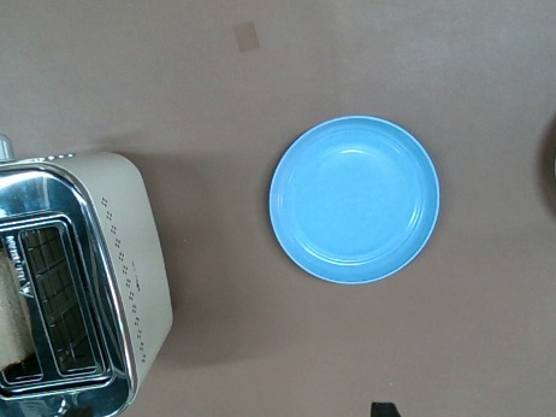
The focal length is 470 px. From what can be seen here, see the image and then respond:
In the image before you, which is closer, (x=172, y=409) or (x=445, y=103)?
(x=445, y=103)

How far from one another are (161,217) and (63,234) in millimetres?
187

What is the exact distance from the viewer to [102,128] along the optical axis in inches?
21.86

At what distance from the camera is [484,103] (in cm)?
55.4

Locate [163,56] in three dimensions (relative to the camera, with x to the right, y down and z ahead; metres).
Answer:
(-0.132, -0.174, 0.542)

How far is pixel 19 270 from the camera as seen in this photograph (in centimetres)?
39.7

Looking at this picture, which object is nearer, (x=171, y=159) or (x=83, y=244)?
(x=83, y=244)

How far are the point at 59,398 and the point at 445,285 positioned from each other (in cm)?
45.9

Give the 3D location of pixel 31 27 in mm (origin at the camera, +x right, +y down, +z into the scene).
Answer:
(-282, -207, 535)

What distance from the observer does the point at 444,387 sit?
61.7 cm

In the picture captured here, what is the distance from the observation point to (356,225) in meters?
0.570

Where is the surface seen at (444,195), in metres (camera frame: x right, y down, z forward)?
(0.202, -0.015, 0.572)

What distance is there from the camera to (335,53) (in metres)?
0.543

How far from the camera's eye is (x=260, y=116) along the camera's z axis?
555mm

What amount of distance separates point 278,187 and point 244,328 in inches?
7.60

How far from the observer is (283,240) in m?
0.559

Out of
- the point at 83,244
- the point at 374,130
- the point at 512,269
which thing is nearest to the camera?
the point at 83,244

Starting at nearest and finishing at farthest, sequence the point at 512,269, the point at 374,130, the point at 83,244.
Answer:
the point at 83,244
the point at 374,130
the point at 512,269

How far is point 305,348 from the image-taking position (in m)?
0.607

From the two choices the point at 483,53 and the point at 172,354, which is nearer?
the point at 483,53

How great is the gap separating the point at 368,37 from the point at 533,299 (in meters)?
0.386

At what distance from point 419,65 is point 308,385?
1.390 feet

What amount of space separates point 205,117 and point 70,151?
0.169m
